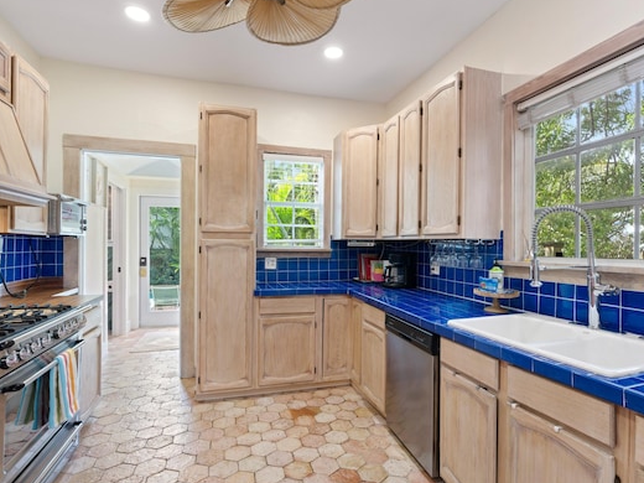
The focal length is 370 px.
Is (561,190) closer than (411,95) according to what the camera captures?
Yes

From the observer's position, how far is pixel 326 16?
167cm

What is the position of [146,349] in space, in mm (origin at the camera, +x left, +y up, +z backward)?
(2008, -1252, -4362)

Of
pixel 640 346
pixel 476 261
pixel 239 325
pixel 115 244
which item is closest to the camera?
pixel 640 346

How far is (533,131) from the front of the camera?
222 centimetres

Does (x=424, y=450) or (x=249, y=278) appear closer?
(x=424, y=450)

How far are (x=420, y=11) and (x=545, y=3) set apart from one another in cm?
72

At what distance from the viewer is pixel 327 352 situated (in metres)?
3.21

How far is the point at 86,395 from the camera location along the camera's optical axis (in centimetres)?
251

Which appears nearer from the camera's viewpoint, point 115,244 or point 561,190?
point 561,190

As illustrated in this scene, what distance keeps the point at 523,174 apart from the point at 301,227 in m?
2.09

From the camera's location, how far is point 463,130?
2.19 metres

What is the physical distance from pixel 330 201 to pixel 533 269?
7.39 feet

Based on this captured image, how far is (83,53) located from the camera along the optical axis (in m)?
3.03

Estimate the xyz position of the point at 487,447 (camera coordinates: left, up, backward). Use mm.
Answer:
(-706, -877, -1542)

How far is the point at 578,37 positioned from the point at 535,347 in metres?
1.57

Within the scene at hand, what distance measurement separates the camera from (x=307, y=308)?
315cm

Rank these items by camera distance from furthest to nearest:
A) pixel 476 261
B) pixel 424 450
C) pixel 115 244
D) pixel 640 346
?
1. pixel 115 244
2. pixel 476 261
3. pixel 424 450
4. pixel 640 346

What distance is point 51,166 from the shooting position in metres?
3.16

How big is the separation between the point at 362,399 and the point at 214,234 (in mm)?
1788

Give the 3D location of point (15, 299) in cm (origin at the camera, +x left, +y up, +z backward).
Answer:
(206, -39, -259)

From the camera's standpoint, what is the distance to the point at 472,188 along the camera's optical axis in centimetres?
220

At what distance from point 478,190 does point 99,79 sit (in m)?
3.18
